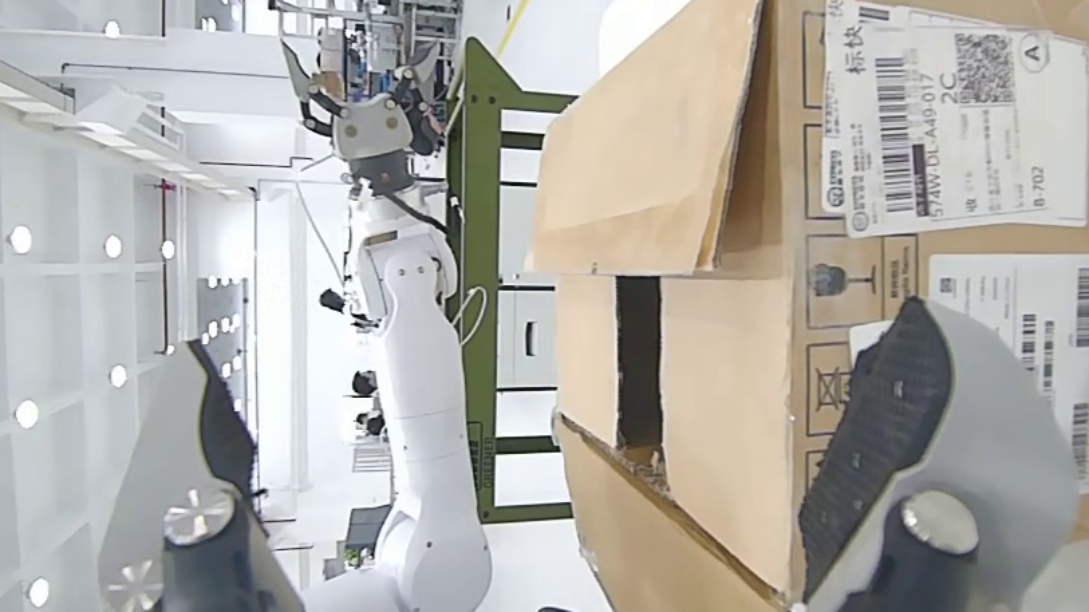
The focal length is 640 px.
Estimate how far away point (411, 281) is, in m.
0.627
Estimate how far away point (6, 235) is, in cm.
503.5
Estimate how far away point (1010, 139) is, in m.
0.237
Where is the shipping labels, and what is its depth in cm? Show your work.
Location: (947, 121)
Opposite edges: (953, 228), (959, 16)
Apparent span = √((959 - 953)² + (228 - 16)²) = 212 px
True span ≈ 7.9 cm
Distance from the camera = focal length × true span / apparent span = 640 × 7.9 / 212 = 23.8 cm
